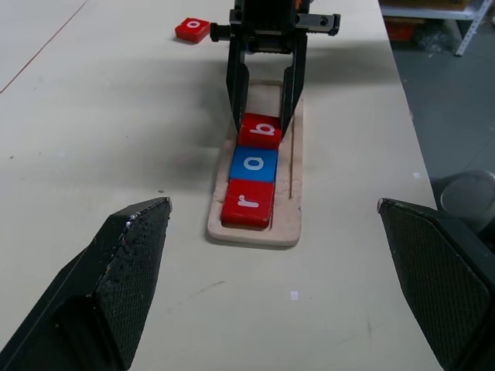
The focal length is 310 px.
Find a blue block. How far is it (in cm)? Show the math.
Position in the image: (253, 164)
Edges: (232, 161), (276, 167)
Apparent size = √((276 − 232)² + (167 − 161)²) = 44 px
Actual size ≈ 3.1 cm
Depth = focal length × actual size / apparent size = 310 × 3.1 / 44 = 21.8 cm
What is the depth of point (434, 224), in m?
0.07
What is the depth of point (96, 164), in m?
0.23
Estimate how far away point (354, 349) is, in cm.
15.2
